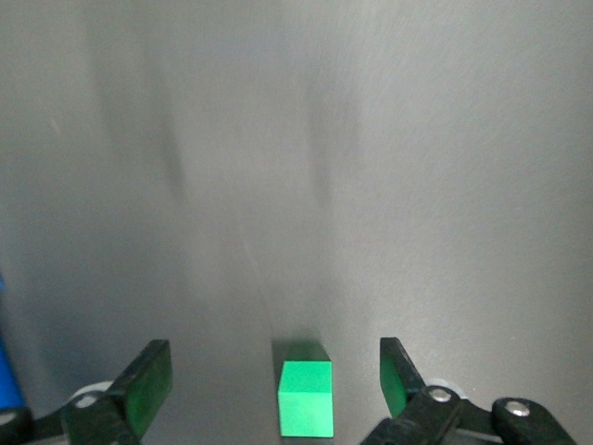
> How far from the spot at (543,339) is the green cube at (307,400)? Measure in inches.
6.6 inches
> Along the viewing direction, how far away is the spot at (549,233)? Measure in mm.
230 millimeters
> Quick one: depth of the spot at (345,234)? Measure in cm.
24.0 centimeters
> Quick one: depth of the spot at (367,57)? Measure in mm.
213 millimeters
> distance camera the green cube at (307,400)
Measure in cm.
22.7 centimeters
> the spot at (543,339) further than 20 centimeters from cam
yes
